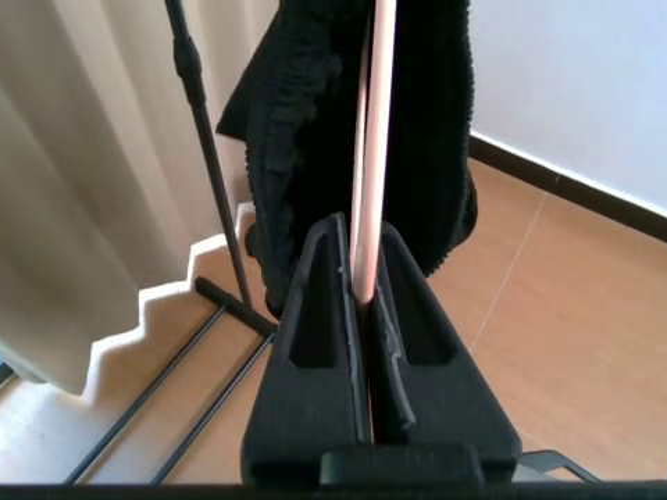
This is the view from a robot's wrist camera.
Prompt: What is the depth value of point (122, 263)? Reply in plain English.
Response: 104 centimeters, roughly.

Prompt: Under 330 centimeters from the camera, point (535, 303)? True or false?
Response: True

Prompt: Please tell me the depth of point (512, 22) as seen from the camera. Reply in plain English.
Response: It's 133 centimeters away.

Prompt: In this picture, how far from the camera is point (109, 439)? Reply in plain English.
Response: Looks like 110 centimeters.

Prompt: how far away is point (122, 263) from point (657, 149)
Reply in plain English.
Response: About 148 centimeters, straight-line.

Prompt: Is the gap between the camera and point (129, 242) smaller than 76 centimeters? True or false?
Response: False

Prompt: What's the as-the-crow-flies distance from point (129, 242) to point (512, 22)? Reply in plain English.
Response: They're about 123 centimeters apart.

